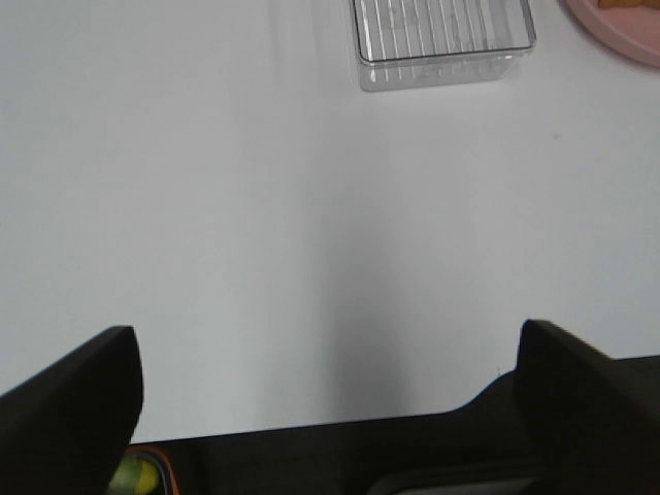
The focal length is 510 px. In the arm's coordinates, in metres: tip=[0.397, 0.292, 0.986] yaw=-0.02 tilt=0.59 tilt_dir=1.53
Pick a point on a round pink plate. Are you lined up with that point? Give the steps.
Round pink plate: pixel (629, 30)
Going straight down, the gripper lands at: (313, 348)
Offset right in the image ≈ 0.261 m
Offset up in the image ≈ 0.263 m
Image right, in the arm's axes = (cos(yaw), sin(yaw)) = (cos(-0.02), sin(-0.02)) = (1.000, -0.020)
Image up, in the arm's axes = (-sin(yaw), cos(yaw)) = (0.020, 1.000)
Move = offset right × image right + offset up × image up = 0.261 × (1.000, -0.020) + 0.263 × (0.020, 1.000) = (0.266, 0.258) m
New position = tip + move = (0.397, 0.292) + (0.266, 0.258) = (0.663, 0.550) m
Distance to move = √(0.266² + 0.258²) = 0.371 m
Lined up (within 0.02 m)? 0.371 ≥ 0.02, so no
